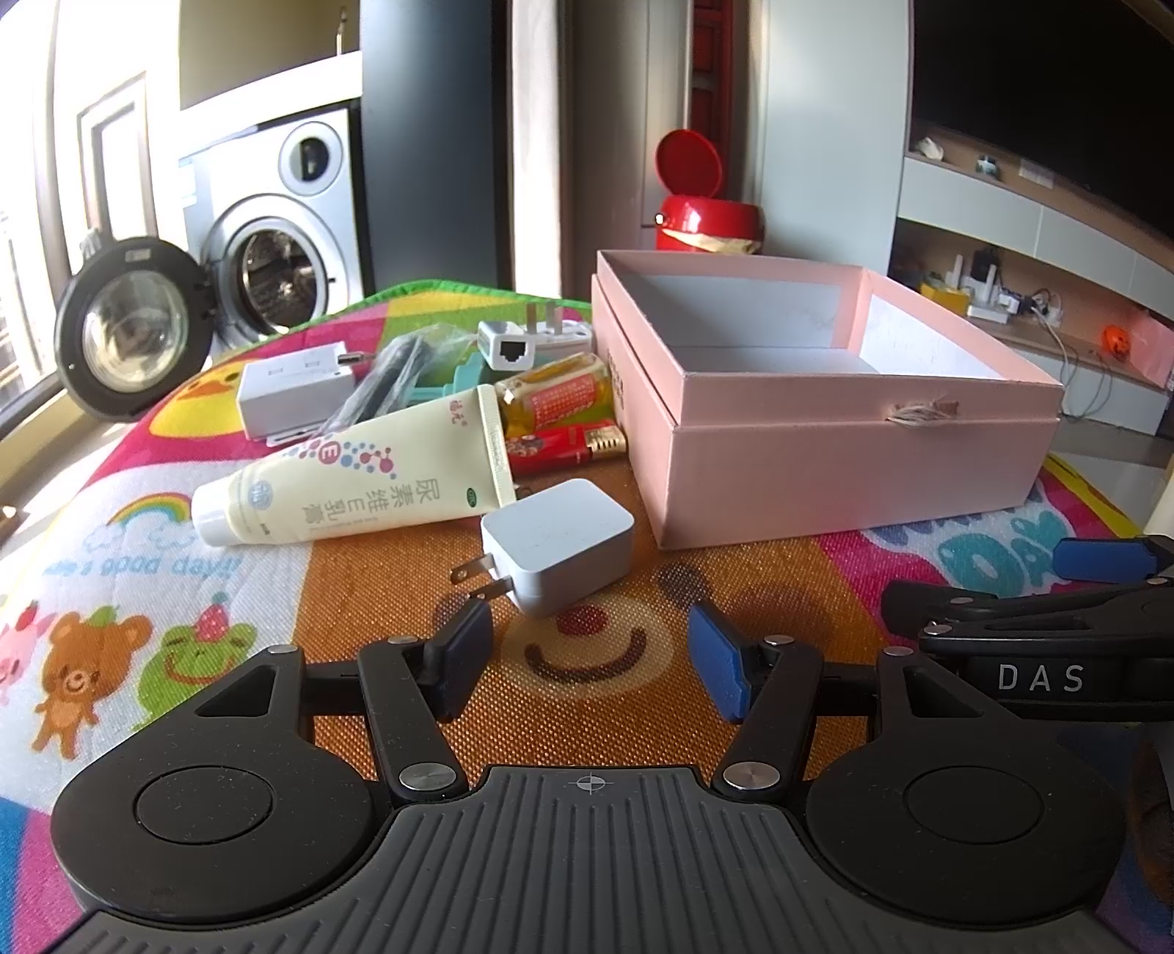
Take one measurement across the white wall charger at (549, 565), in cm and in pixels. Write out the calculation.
Actual size ≈ 4.0 cm
Endpoints: (520, 499), (567, 606)
Apparent size = √((567 - 520)² + (606 - 499)²) = 117 px
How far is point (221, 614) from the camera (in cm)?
16.4
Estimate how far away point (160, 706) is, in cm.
12.7
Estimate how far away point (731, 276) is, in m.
0.337
